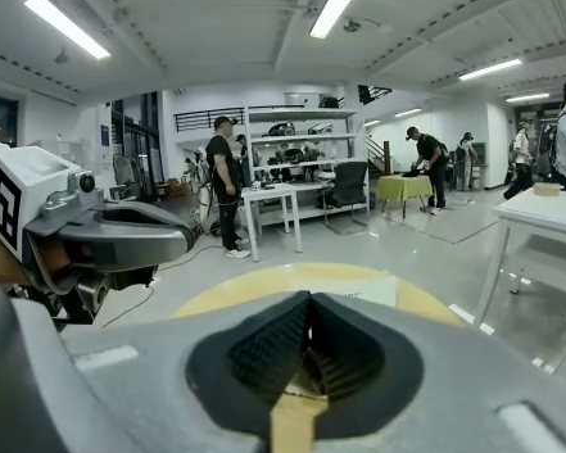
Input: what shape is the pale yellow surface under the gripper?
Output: Round, like a disc
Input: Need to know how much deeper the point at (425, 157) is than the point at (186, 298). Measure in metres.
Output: Around 0.93 m
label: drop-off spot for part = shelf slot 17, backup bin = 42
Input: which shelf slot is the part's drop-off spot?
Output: Slot 17
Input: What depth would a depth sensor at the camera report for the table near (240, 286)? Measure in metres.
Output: Around 0.52 m
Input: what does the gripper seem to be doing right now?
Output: It seems to be gripping or handling a light wood-coloured piece over a round surface.
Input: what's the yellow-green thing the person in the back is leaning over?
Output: It's a table covered with a yellow-green cloth.
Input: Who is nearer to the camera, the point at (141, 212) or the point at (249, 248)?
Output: The point at (141, 212)
